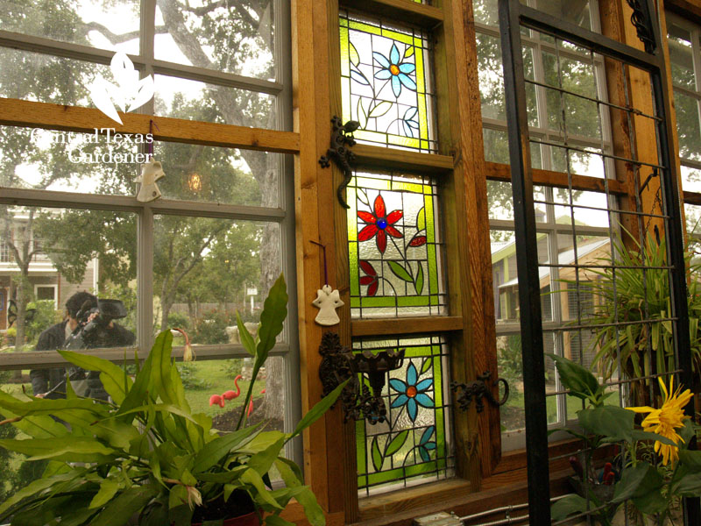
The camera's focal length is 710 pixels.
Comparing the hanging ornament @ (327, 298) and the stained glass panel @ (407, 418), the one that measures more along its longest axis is the stained glass panel.
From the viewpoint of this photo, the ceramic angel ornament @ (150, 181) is 1.77 m away.
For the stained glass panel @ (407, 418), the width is 0.27 m.
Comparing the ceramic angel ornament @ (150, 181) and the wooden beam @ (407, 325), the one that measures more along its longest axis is the wooden beam.
